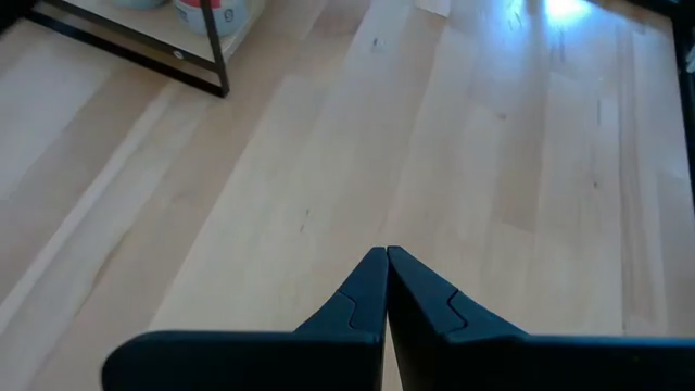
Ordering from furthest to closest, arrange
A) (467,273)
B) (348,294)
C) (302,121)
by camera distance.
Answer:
(302,121)
(467,273)
(348,294)

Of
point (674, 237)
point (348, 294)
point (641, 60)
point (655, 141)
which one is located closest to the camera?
point (348, 294)

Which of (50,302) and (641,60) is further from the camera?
(641,60)

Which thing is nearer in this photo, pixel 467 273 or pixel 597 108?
pixel 467 273

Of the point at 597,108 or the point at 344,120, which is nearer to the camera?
the point at 344,120

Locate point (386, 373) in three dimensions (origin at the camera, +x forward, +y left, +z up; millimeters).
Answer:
(263, -27, -131)

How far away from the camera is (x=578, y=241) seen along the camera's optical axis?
0.341 meters

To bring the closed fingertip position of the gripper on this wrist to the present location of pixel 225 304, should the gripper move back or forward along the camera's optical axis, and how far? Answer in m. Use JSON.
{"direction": "forward", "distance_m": 0.153}

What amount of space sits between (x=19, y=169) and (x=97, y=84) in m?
0.095

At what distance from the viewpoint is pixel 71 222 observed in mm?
264

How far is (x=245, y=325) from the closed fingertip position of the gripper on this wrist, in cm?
18.9

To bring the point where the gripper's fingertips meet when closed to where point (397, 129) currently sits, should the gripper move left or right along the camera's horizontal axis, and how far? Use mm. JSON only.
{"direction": "right", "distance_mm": 37}

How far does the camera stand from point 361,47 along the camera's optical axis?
0.386 meters

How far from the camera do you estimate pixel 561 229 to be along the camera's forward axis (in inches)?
13.48

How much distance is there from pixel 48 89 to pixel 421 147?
0.339 m

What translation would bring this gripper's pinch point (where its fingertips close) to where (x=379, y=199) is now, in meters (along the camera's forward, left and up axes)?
(0.210, -0.016, 0.019)

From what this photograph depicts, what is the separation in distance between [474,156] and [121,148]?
0.325 meters

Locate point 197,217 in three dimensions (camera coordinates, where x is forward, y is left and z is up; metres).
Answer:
(0.283, 0.124, -0.015)

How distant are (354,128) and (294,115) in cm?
5.9

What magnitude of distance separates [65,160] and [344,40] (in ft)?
0.938

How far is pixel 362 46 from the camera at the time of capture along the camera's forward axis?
38.8 centimetres

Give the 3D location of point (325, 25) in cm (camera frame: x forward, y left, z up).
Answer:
(38.9, 2.8, 19.3)

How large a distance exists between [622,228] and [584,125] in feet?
0.412

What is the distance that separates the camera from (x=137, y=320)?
24.7 centimetres

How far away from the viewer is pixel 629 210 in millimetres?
369

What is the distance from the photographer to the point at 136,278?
0.258 m

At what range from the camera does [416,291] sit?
7.3 centimetres
